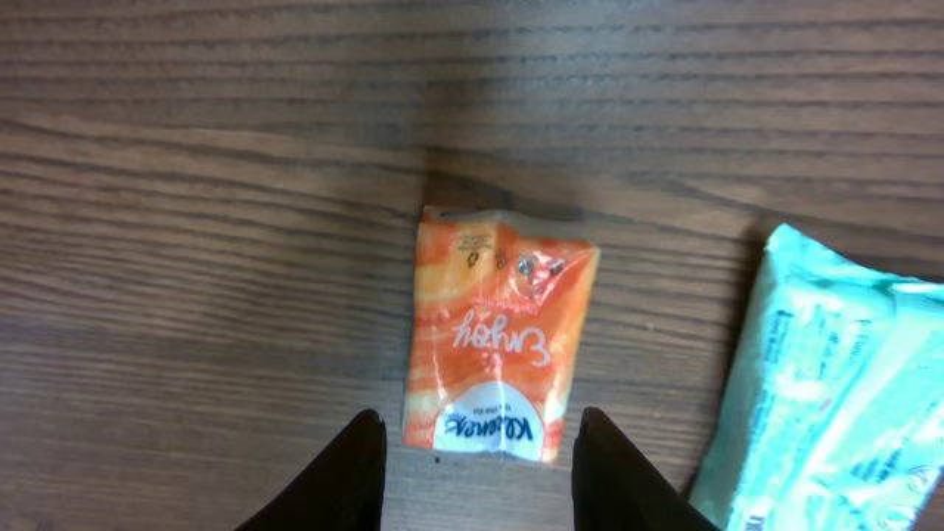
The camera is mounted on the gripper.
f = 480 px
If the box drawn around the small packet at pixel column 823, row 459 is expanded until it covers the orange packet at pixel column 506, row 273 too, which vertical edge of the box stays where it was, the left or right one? Right
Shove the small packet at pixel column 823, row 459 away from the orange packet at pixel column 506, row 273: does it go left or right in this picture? Right
